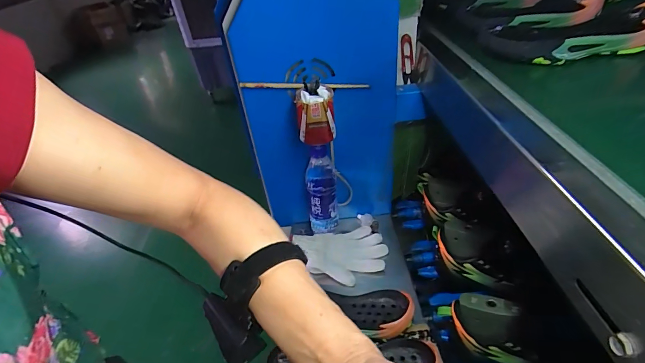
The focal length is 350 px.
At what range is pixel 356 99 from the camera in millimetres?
646

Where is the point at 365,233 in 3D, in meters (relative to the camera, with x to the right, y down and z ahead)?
(0.094, 0.115, 0.762)

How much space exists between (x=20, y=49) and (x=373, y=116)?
555mm

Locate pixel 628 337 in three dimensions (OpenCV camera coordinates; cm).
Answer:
(20.9, 10.7, 23.8)

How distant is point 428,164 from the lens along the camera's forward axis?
32.80 inches

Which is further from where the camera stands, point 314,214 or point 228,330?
point 314,214

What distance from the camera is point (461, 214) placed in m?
0.74

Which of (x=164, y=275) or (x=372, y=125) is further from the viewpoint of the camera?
(x=164, y=275)

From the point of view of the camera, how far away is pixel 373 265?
0.70 metres

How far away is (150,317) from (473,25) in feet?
4.72

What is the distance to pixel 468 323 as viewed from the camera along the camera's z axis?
0.54 metres

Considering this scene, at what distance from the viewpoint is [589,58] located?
1.645ft

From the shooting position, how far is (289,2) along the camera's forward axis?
918mm

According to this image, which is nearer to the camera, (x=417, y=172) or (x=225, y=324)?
(x=225, y=324)

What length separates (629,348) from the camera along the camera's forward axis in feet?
0.77

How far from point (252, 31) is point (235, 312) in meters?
1.01

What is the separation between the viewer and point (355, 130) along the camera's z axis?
0.71 m

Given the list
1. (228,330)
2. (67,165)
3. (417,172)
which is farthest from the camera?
(417,172)

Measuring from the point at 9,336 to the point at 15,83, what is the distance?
13.3 centimetres

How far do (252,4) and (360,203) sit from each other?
66.6 centimetres

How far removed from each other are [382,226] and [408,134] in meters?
0.23

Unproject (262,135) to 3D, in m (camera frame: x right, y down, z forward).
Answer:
(-0.124, -0.095, 0.722)

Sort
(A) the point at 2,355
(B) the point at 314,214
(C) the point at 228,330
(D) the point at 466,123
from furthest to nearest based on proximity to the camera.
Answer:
1. (B) the point at 314,214
2. (D) the point at 466,123
3. (C) the point at 228,330
4. (A) the point at 2,355
